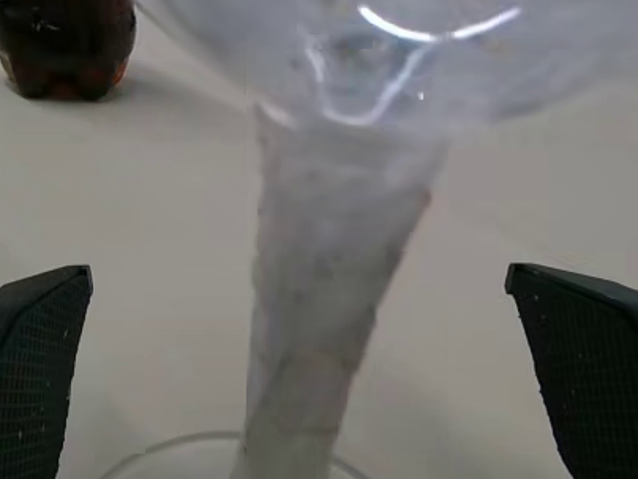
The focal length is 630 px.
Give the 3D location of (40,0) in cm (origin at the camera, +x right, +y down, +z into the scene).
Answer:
(-11.9, -10.3, 25.3)

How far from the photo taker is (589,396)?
3.32 inches

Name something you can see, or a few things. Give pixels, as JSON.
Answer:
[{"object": "glass stem", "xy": [322, 305]}]

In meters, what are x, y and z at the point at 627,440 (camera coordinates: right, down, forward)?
(0.035, 0.023, 0.076)

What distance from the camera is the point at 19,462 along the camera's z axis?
67mm

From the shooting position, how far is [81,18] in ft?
0.85

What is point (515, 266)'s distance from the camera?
0.11 m

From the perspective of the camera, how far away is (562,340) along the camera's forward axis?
92mm

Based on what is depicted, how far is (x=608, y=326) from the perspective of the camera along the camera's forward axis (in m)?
0.08

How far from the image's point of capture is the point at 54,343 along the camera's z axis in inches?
3.17

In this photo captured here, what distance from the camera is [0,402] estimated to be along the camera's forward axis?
0.06 meters
